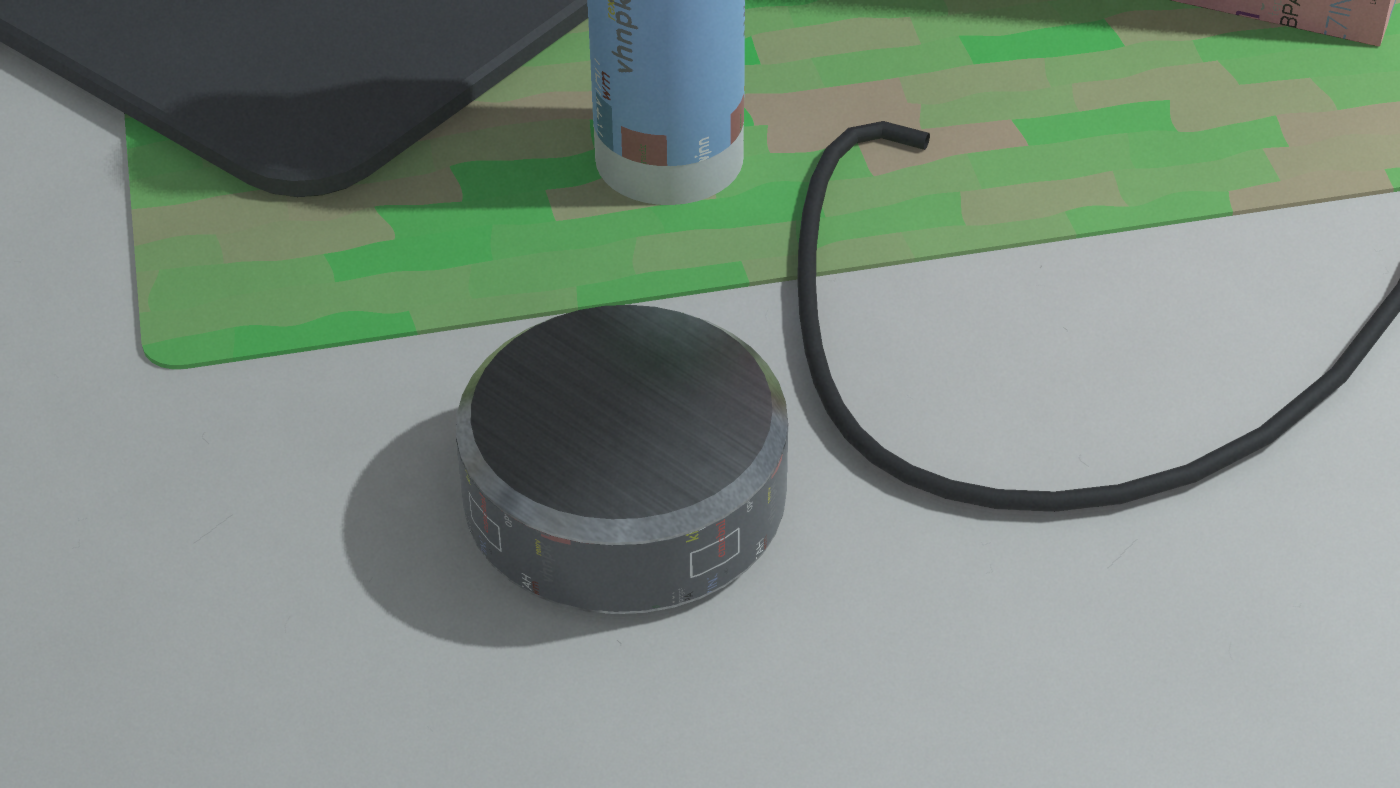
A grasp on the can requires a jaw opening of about 8 cm.
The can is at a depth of 63 cm.
